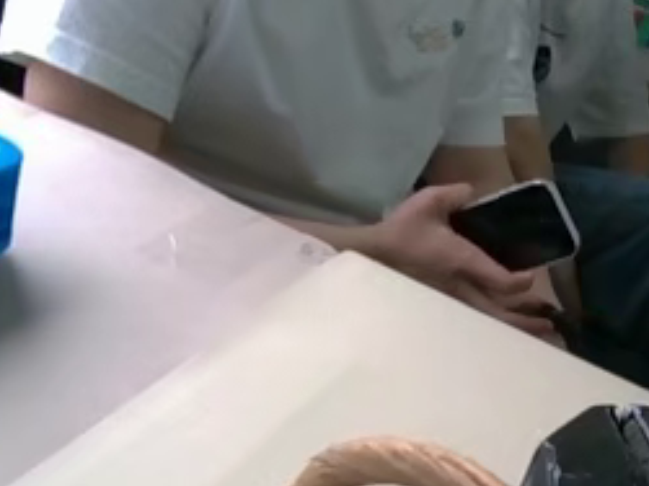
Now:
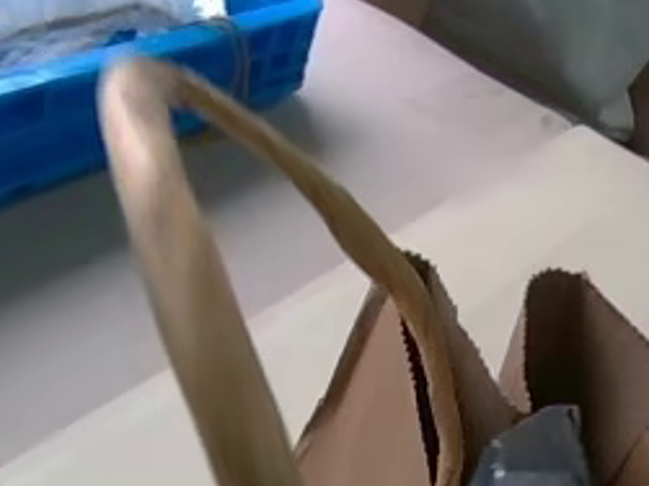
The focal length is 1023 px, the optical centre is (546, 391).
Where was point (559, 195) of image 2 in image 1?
[314, 334]
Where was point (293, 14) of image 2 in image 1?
out of view
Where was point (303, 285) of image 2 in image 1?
out of view
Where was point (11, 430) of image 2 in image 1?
out of view
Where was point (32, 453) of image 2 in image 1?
out of view
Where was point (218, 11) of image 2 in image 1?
out of view
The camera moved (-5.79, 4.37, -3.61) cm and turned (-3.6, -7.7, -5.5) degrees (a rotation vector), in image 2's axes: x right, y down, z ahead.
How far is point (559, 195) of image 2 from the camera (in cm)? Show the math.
In image 1: (314, 334)
Lens distortion: small
Without the rotation = (314, 334) rotated by (3.6, 7.7, 5.5) degrees = (463, 256)
Shift in x = 463 − 559 = -96 px
Pixels from centre = 463 − 546 = -83 px
Depth = (focal length × move right − pixels from centre × move ahead) ÷ shift = (1023 × (-5.79) − (-83) × (-3.61)) ÷ (-96) = (-5923.17 − 299.63) ÷ (-96) = -6222.8 ÷ (-96) = 64.8 cm
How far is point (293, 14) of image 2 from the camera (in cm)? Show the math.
In image 1: out of view, so can't triangulate
Estimated depth ≈ 53.1 cm
